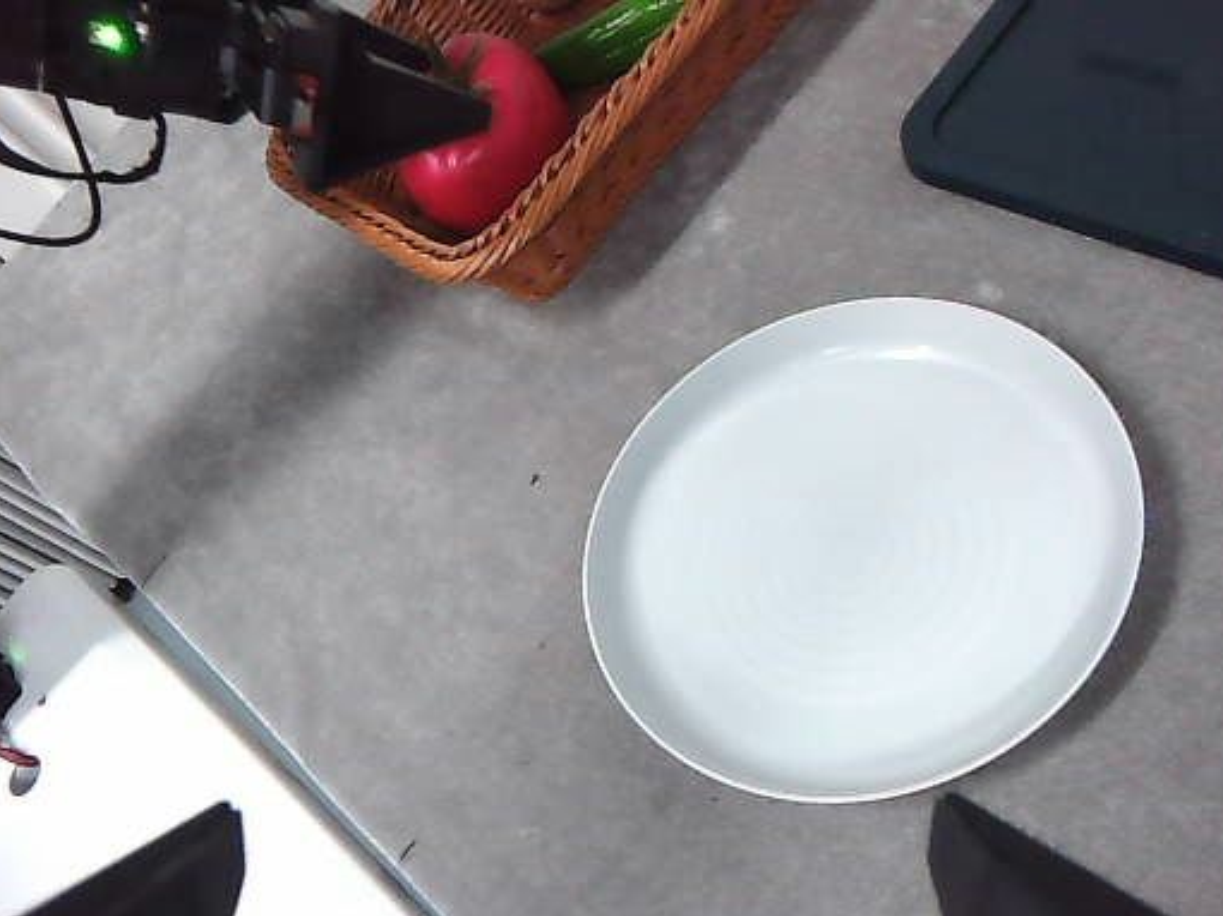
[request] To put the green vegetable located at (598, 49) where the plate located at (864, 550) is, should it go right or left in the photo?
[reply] right
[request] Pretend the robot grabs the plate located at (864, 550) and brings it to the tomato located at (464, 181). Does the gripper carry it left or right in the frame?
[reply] left
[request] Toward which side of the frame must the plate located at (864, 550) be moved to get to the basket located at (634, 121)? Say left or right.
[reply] left
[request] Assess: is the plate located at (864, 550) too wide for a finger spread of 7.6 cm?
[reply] yep
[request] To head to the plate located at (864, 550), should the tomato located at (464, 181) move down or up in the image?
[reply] down
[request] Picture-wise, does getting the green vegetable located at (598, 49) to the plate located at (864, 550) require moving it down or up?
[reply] down
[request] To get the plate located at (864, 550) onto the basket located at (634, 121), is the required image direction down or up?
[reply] up
